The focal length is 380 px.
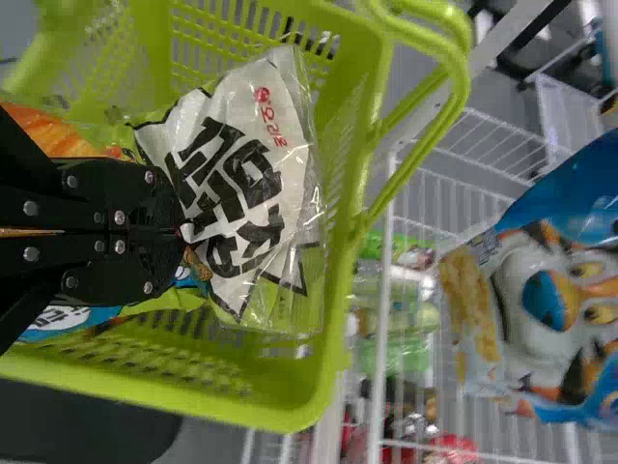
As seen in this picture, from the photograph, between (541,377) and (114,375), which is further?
(541,377)

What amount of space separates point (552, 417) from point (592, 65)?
8.055 ft

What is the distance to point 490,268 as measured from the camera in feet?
1.282

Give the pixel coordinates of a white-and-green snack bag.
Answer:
[237, 179]

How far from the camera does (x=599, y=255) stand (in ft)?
1.060

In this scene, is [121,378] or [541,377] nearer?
[121,378]

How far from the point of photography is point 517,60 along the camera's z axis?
6.214 ft

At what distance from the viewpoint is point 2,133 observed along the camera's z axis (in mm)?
93

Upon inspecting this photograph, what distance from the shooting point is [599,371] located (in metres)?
0.302

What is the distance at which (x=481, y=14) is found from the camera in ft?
6.614

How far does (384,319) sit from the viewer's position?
407 mm

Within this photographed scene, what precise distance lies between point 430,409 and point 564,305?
14.08 inches

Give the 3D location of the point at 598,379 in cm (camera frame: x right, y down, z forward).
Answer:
(22.7, 12.0, 30.1)

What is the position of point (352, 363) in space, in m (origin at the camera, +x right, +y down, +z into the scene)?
(0.067, 0.226, 0.639)

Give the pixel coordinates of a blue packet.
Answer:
(68, 321)

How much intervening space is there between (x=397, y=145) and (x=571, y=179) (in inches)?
7.67

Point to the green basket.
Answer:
[280, 417]

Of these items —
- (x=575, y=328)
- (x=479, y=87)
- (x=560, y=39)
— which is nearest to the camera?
(x=575, y=328)

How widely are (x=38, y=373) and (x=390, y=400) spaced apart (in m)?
0.502

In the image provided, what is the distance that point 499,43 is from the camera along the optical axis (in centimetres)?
34.0
